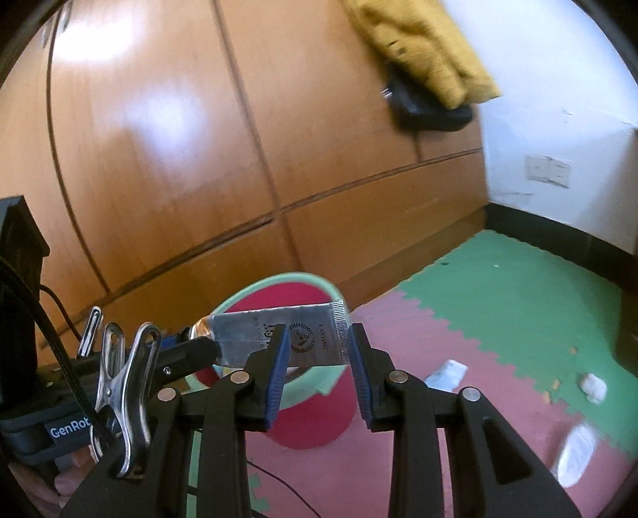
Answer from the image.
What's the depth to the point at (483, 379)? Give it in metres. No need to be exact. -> 0.37
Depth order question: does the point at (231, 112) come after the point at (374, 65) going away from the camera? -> nope
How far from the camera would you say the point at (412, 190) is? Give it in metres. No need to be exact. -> 0.59
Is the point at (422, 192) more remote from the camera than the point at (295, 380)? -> yep
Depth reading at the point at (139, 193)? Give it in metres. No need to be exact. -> 0.33
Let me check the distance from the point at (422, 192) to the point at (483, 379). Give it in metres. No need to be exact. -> 0.49
